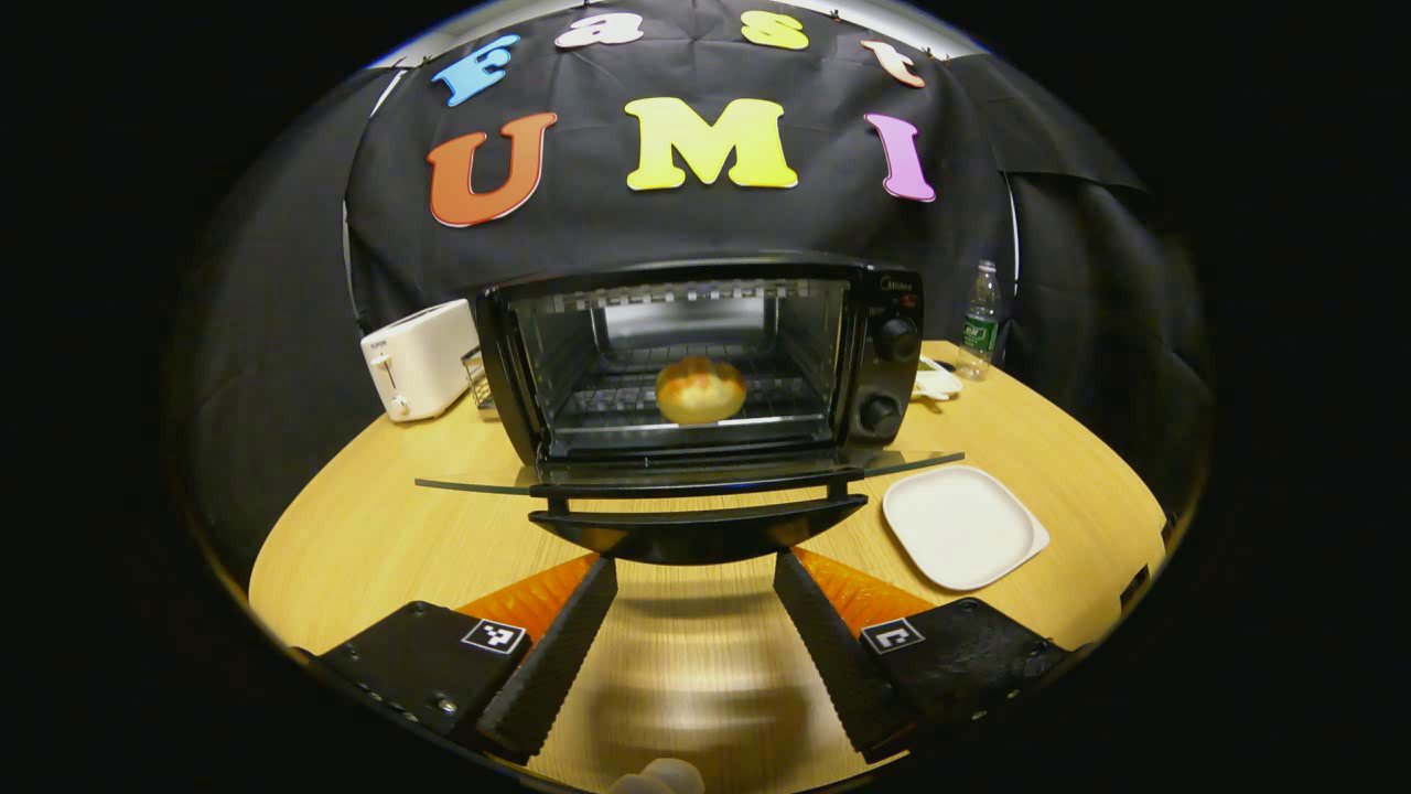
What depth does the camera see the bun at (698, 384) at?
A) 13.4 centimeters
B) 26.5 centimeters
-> B)
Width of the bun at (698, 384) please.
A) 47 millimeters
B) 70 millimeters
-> B)
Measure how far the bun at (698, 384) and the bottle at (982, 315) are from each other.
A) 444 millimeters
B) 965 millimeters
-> A)
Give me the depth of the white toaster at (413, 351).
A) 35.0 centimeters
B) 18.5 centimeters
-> A)
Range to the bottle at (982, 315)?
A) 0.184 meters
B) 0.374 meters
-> B)
